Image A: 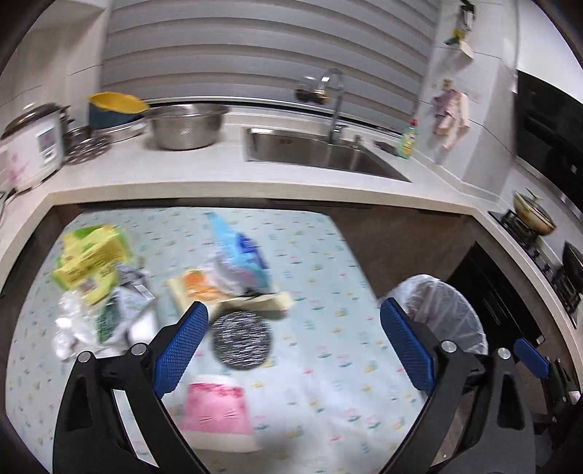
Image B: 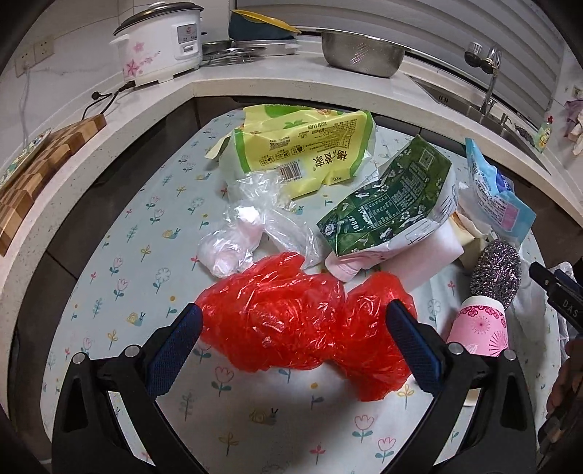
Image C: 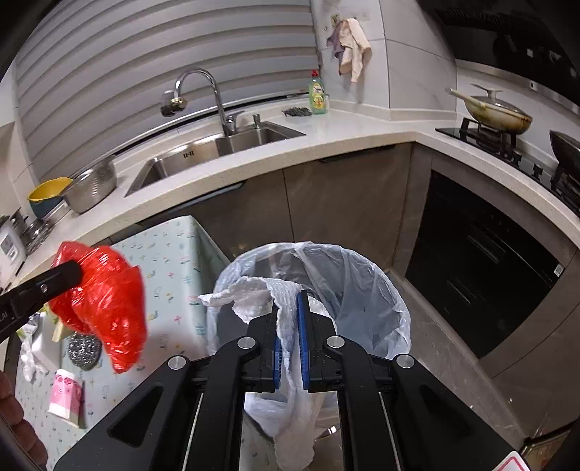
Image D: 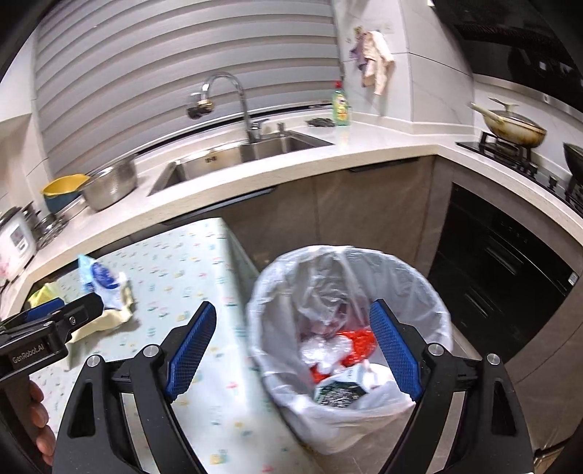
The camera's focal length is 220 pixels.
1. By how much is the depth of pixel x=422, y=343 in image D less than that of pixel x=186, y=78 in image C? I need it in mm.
654
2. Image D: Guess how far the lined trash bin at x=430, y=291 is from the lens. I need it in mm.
258
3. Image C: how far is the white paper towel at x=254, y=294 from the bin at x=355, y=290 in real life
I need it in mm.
265
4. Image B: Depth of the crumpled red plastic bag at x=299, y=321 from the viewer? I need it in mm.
113
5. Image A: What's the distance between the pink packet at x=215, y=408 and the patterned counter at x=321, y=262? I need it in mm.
301
